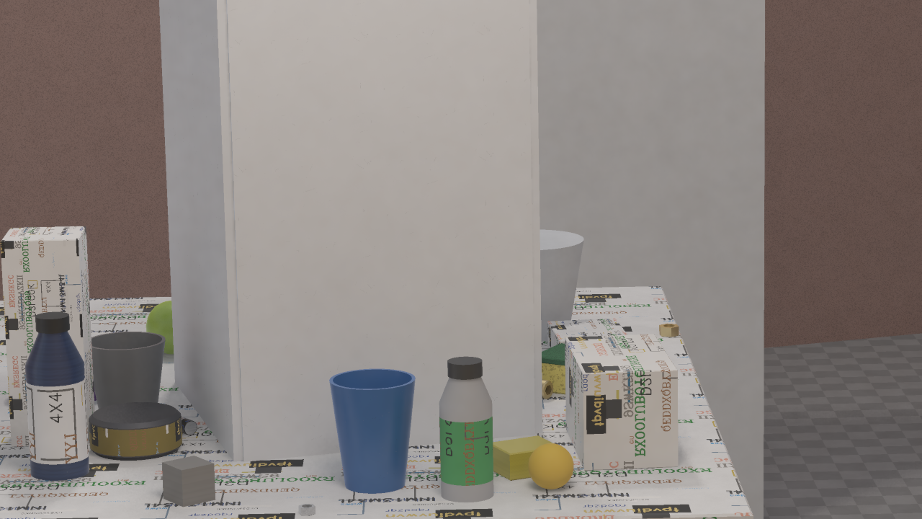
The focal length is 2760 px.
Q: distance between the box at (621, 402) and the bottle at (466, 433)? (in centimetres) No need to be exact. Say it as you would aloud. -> Seventeen centimetres
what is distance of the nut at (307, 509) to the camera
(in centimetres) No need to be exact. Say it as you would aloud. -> Two hundred thirty-three centimetres
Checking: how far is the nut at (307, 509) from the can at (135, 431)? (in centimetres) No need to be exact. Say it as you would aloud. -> Twenty-four centimetres
